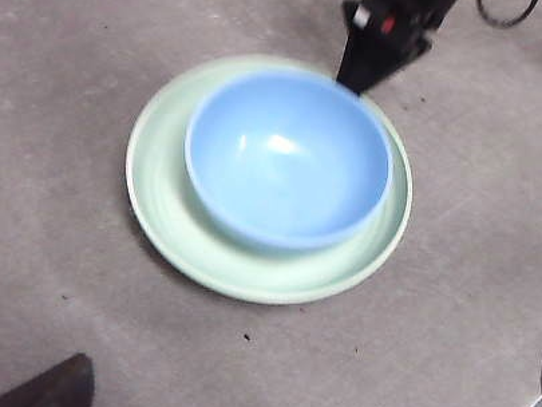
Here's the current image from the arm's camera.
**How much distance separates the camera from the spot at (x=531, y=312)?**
16.9 in

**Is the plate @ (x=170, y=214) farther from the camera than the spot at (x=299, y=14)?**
no

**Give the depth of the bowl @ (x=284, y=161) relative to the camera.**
18.9 in

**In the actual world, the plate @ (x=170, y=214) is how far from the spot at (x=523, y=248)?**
10.8 in

